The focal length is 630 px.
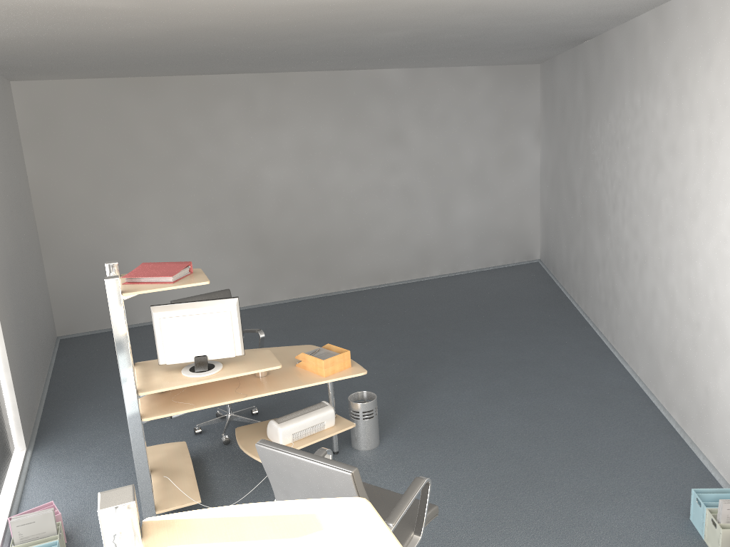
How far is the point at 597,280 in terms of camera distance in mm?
6659

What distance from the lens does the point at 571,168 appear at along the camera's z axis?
7622mm

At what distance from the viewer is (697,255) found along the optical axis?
4141 millimetres

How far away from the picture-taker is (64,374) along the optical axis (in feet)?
21.1

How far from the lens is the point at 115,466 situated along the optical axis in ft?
15.0

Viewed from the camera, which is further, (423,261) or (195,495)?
(423,261)

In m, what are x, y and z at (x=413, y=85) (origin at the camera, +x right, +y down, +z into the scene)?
(0.67, -2.59, 8.69)

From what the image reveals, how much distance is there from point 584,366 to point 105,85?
19.8ft

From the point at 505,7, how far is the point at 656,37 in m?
1.30

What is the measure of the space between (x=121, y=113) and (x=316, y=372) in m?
4.88

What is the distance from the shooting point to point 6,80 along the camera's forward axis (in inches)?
262

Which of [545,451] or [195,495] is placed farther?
[545,451]

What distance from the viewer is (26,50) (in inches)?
190

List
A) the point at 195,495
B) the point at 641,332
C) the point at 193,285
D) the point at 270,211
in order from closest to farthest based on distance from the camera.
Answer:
the point at 193,285
the point at 195,495
the point at 641,332
the point at 270,211

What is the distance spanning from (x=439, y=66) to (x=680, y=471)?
20.5 ft

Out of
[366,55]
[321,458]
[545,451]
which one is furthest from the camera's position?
[366,55]

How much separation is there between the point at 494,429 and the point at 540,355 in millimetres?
1618

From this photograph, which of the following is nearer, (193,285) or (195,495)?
(193,285)

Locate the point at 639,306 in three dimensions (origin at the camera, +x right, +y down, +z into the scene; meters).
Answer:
(2.32, 0.28, 5.35)

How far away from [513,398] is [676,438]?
125cm

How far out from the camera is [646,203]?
5.05 meters

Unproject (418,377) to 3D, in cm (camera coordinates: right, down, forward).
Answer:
(49, 95, 580)

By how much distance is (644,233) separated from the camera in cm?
513
